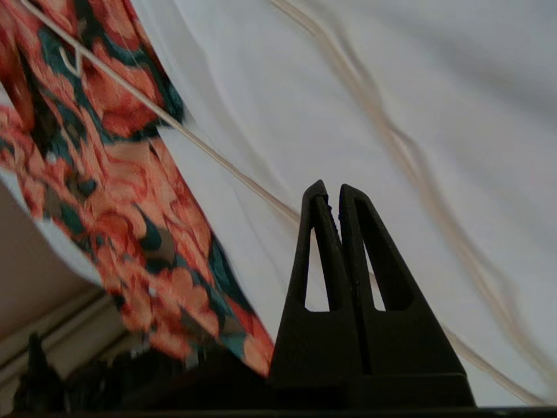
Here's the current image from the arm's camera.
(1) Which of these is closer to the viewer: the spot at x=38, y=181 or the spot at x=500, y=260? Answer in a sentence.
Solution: The spot at x=500, y=260 is closer to the camera.
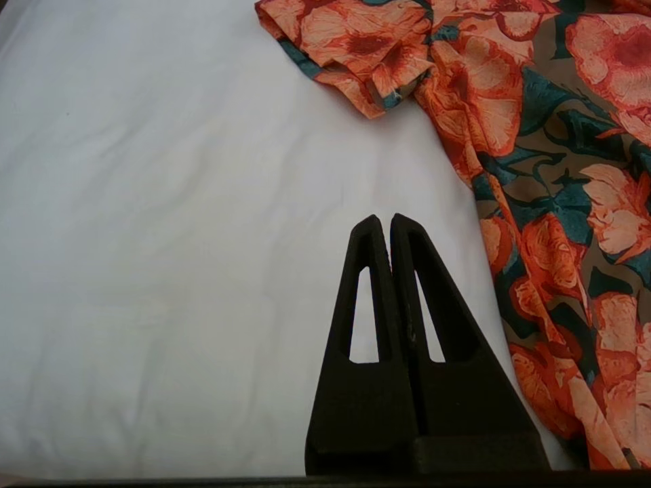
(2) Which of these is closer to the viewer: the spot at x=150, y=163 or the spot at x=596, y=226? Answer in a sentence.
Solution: The spot at x=596, y=226 is closer to the camera.
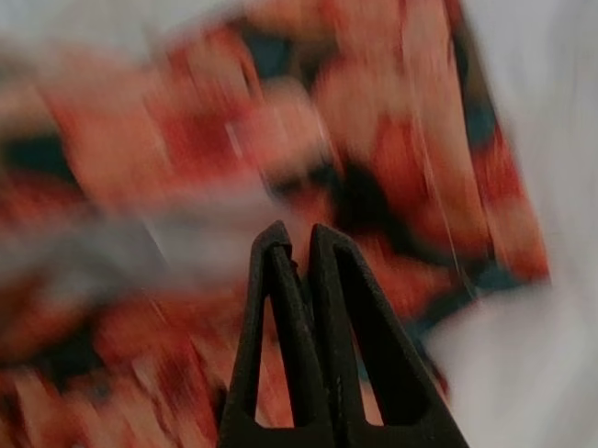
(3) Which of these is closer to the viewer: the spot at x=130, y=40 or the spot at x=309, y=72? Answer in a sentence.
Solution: The spot at x=309, y=72 is closer to the camera.
